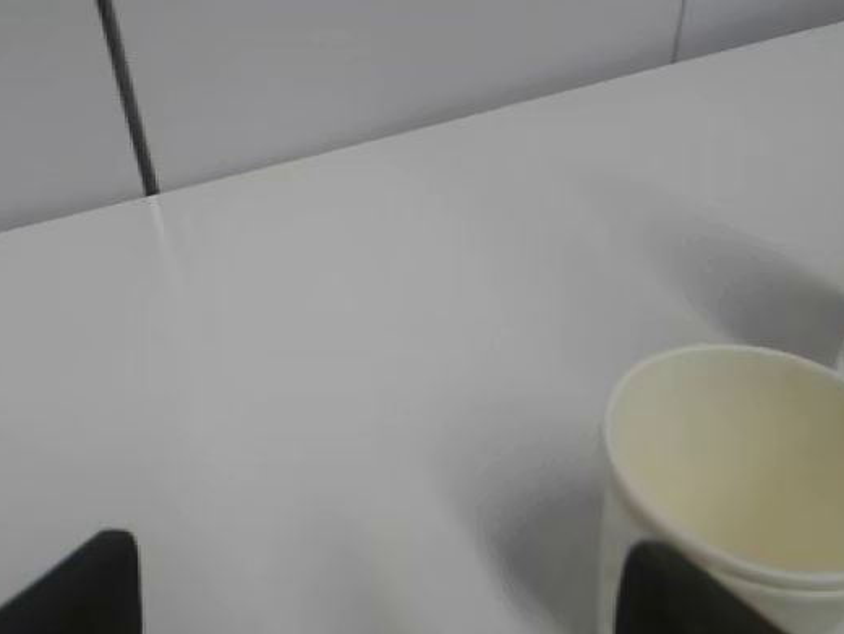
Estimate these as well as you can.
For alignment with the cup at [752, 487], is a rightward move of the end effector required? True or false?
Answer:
true
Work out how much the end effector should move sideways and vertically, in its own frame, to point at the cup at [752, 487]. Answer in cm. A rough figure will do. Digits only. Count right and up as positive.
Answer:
10, -3
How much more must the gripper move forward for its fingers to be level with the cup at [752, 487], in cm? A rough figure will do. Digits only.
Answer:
9
